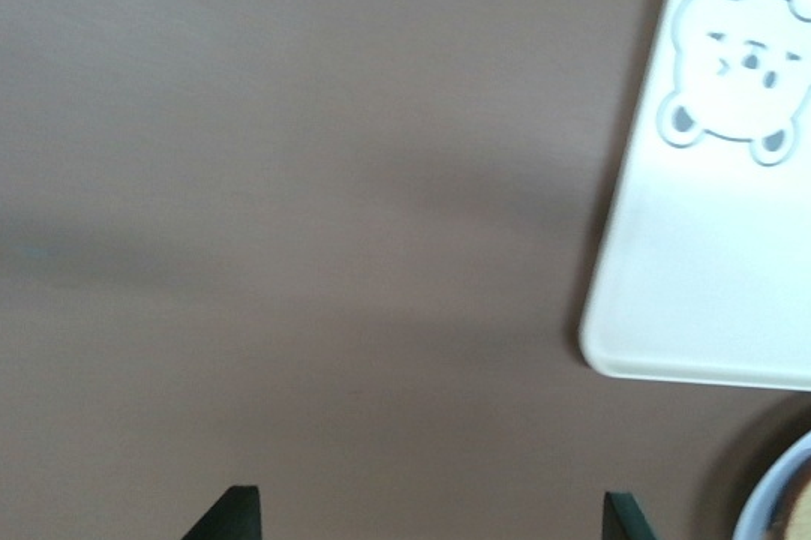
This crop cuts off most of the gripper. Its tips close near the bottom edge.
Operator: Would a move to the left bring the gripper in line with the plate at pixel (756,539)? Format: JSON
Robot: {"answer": false}
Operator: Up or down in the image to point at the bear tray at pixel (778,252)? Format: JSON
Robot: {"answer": "up"}
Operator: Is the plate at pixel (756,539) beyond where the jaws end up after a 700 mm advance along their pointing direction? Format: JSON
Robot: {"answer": false}
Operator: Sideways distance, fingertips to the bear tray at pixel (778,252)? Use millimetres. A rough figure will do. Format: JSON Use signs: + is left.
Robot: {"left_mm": -226}
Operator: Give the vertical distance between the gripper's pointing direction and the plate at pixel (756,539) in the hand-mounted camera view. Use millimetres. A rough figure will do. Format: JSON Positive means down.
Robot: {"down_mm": 149}
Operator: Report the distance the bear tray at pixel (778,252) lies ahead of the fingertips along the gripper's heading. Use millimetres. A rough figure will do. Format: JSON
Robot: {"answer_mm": 247}
